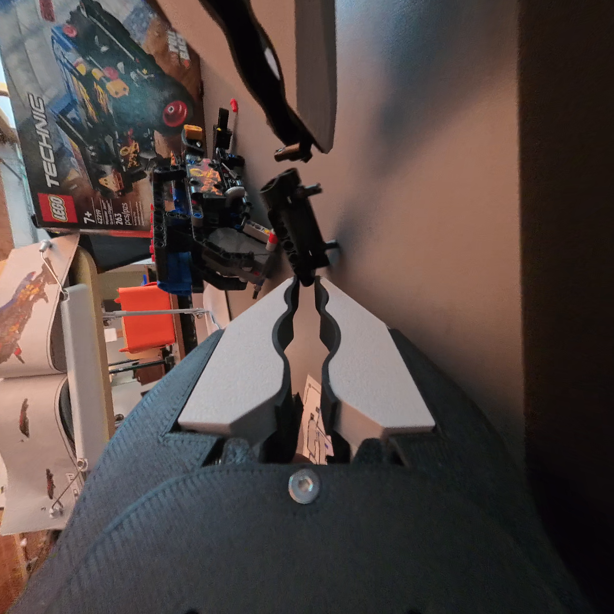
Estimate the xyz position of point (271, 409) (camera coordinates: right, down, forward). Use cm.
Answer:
(-0.9, 2.8, 6.9)

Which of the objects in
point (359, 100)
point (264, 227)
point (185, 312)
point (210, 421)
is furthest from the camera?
point (185, 312)

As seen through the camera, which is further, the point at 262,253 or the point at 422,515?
the point at 262,253

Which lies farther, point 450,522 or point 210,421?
point 210,421

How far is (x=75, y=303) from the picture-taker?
300 mm

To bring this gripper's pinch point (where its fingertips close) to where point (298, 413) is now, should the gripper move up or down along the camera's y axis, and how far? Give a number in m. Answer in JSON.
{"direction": "down", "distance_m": 0.105}

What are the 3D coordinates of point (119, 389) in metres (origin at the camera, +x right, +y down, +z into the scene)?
(-2.611, 1.151, 3.586)

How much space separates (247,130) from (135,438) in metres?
0.264

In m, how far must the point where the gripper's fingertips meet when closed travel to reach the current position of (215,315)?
0.316

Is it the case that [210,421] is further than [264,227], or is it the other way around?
[264,227]

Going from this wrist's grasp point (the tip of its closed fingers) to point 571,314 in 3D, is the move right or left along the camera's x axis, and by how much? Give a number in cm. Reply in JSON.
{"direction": "right", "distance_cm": 5.9}

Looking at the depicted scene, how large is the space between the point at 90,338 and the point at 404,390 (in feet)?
1.205

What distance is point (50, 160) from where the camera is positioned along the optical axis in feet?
0.929

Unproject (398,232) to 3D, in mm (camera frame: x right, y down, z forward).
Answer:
(41, -33, 114)

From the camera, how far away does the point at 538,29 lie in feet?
0.197

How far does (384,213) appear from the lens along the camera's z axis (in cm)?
11.9

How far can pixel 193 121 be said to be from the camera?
34.8 cm

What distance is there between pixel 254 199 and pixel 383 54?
0.156m

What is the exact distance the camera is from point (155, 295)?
1.660m

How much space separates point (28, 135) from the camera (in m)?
0.272

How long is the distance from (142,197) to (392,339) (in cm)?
37.5

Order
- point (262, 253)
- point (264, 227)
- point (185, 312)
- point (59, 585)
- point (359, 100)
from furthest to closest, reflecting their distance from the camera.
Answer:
point (185, 312) > point (264, 227) > point (262, 253) > point (359, 100) > point (59, 585)

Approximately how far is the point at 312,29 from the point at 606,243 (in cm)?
9.5

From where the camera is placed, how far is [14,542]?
13.096 ft

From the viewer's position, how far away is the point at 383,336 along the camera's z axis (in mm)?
92

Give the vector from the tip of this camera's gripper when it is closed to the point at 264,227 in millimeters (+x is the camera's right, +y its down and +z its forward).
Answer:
(-38, -55, 77)

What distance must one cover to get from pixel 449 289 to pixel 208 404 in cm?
9.2
